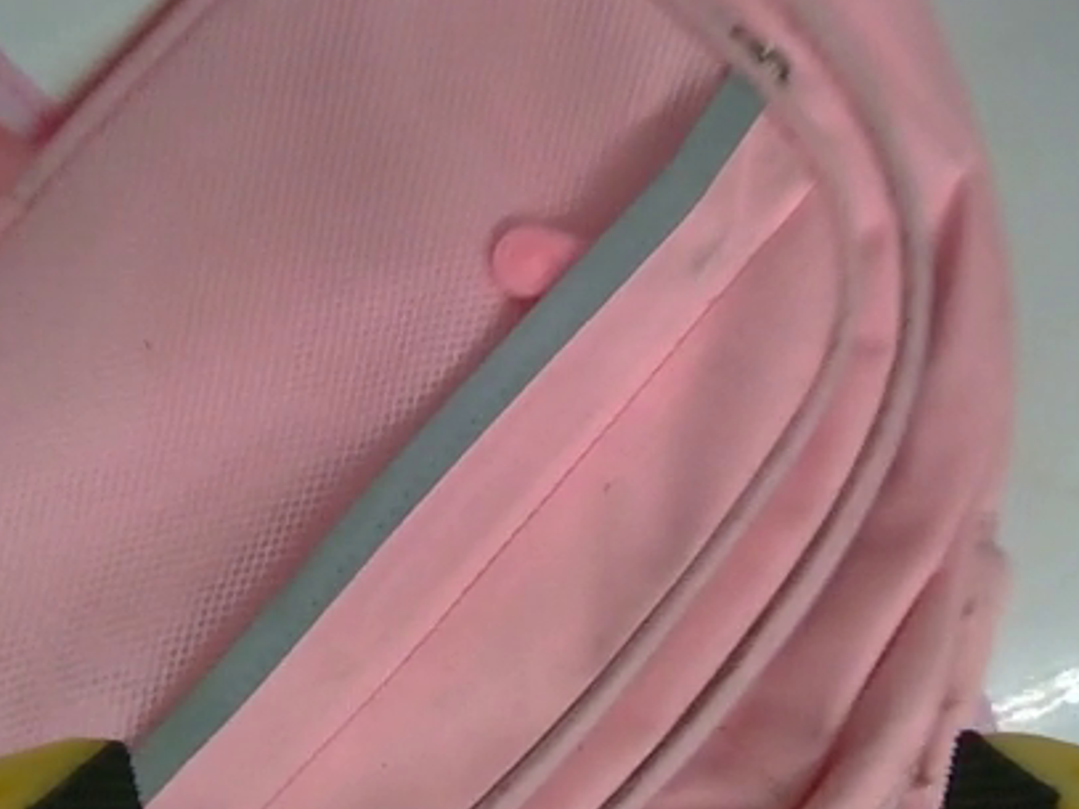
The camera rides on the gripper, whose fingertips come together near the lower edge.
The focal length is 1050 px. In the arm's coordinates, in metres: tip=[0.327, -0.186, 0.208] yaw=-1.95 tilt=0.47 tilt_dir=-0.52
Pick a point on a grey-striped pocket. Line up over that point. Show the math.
Grey-striped pocket: at (210, 433)
Going straight down, the gripper lands at: (500, 588)
Error right in the picture: about -0.056 m
Error up in the picture: about 0.030 m
Picture right, in the arm's axes = (cos(yaw), sin(yaw)) = (cos(-1.95), sin(-1.95)) = (-0.370, -0.929)
Picture up, in the arm's axes = (-sin(yaw), cos(yaw)) = (0.929, -0.370)
Move = error right * picture right + error up * picture up = -0.056 * (-0.370, -0.929) + 0.030 * (0.929, -0.370) = (0.049, 0.041) m
Target = tip + move = (0.327, -0.186) + (0.049, 0.041) = (0.376, -0.145) m
Distance to move = sqrt(0.049^2 + 0.041^2) = 0.064 m
Lined up before the move (within 0.02 m)? 0.064 >= 0.02, so no
